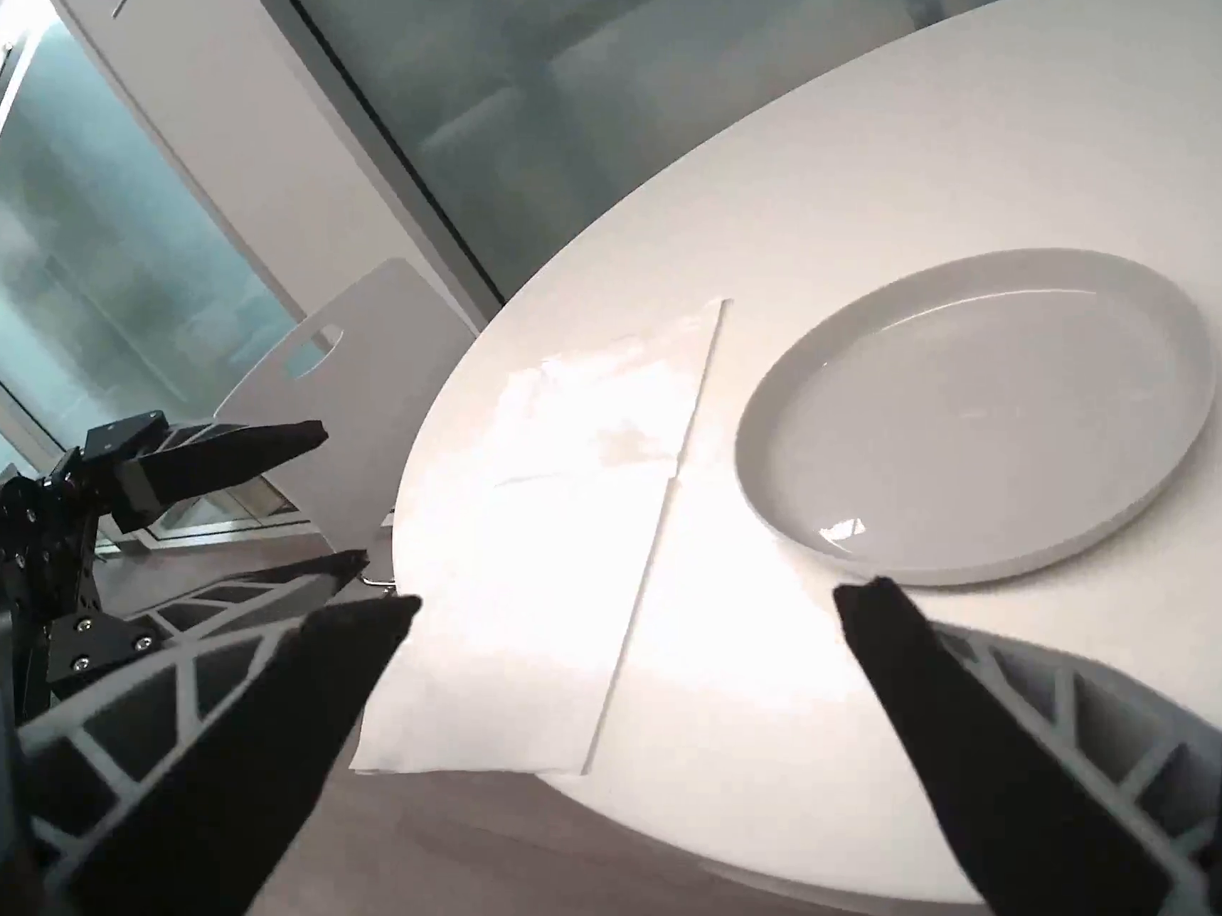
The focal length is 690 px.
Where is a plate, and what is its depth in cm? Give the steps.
Location: (980, 415)
Opposite edges: (742, 490), (1215, 353)
Size in pixels = sqrt((1215 - 742)^2 + (490 - 353)^2) = 492 px
Actual size ≈ 18.0 cm
Distance from the camera = focal length * actual size / size in pixels = 690 * 18.0 / 492 = 25.2 cm
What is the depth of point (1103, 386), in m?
0.24
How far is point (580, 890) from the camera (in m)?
0.97
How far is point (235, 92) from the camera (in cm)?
121.5
